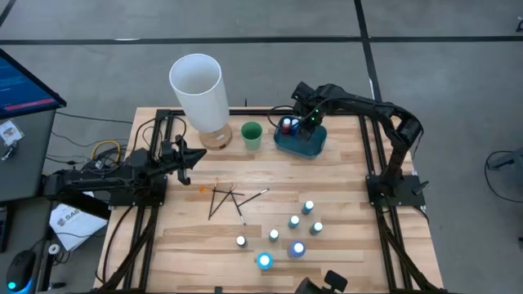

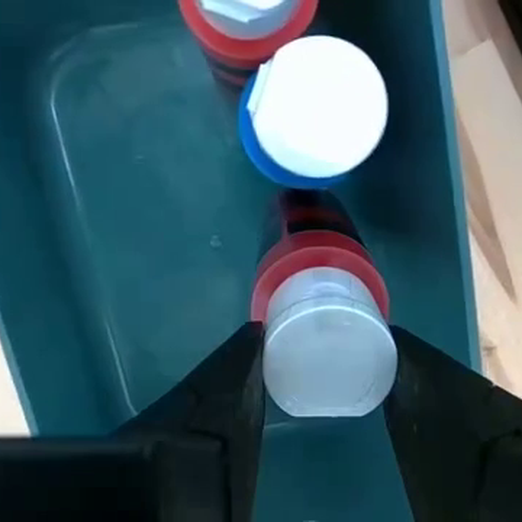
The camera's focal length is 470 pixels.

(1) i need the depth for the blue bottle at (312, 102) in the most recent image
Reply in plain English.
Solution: The blue bottle at (312, 102) in the most recent image sits about 9.3 cm away.
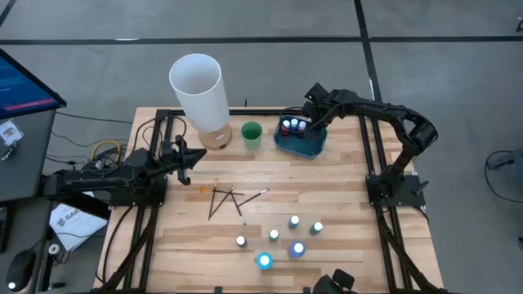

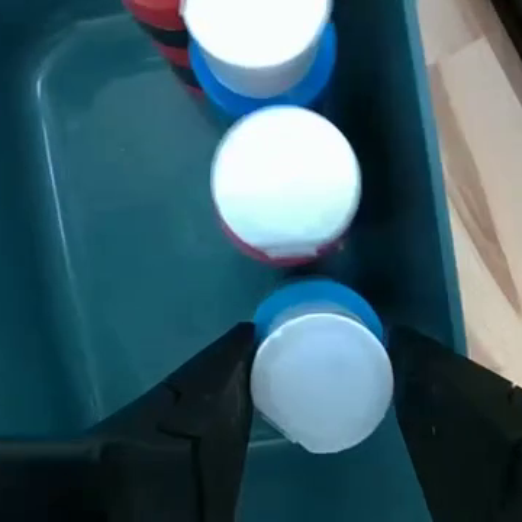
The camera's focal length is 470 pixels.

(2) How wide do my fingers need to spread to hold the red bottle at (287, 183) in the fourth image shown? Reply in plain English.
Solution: About 2.8 cm.
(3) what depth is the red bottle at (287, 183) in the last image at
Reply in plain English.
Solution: The red bottle at (287, 183) in the last image sits about 8.6 cm away.
